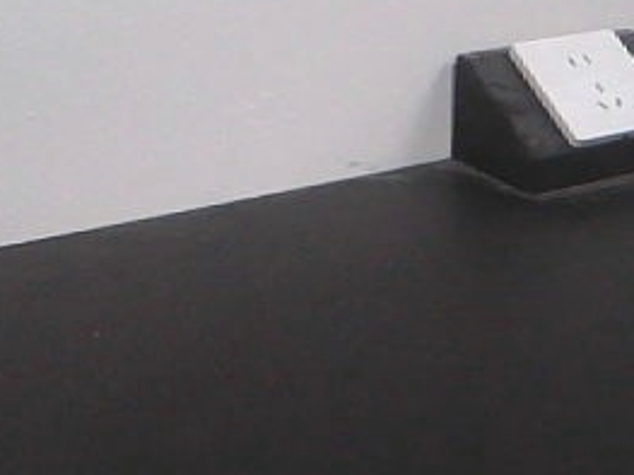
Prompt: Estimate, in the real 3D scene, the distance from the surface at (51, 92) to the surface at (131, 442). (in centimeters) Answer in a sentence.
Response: The distance of the surface at (51, 92) from the surface at (131, 442) is about 24.1 cm.

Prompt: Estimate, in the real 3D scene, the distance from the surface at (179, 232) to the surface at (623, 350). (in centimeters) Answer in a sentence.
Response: The distance of the surface at (179, 232) from the surface at (623, 350) is about 26.6 cm.

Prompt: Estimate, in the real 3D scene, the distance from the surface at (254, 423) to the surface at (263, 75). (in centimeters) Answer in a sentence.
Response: The distance of the surface at (254, 423) from the surface at (263, 75) is about 27.8 cm.

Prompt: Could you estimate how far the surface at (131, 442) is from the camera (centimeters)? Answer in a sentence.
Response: The surface at (131, 442) is at a depth of 47.0 cm.

